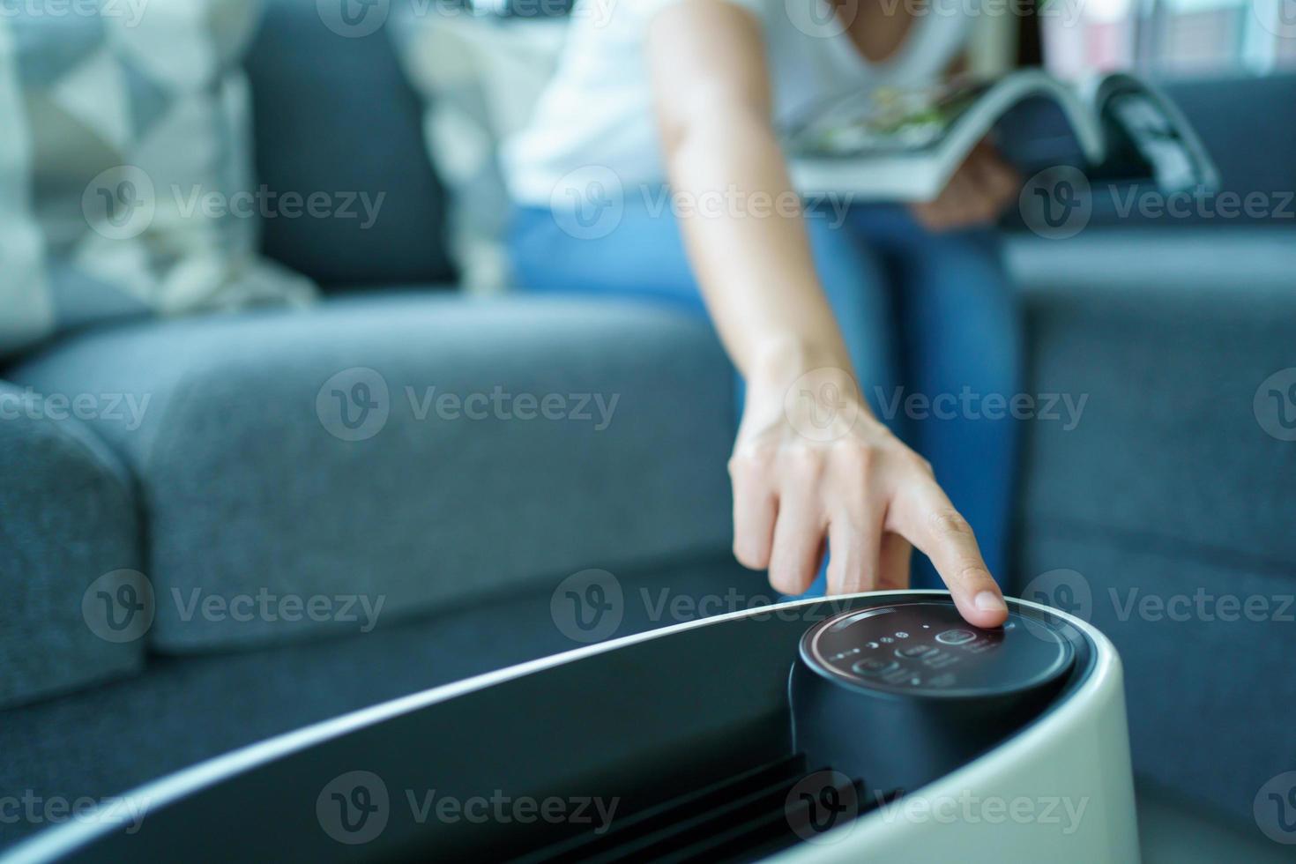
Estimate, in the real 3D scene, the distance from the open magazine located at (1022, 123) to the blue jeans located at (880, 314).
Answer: 21.8 centimetres
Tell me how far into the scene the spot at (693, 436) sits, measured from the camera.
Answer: 121.8 centimetres
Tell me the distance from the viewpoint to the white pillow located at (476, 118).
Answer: 162.8 centimetres
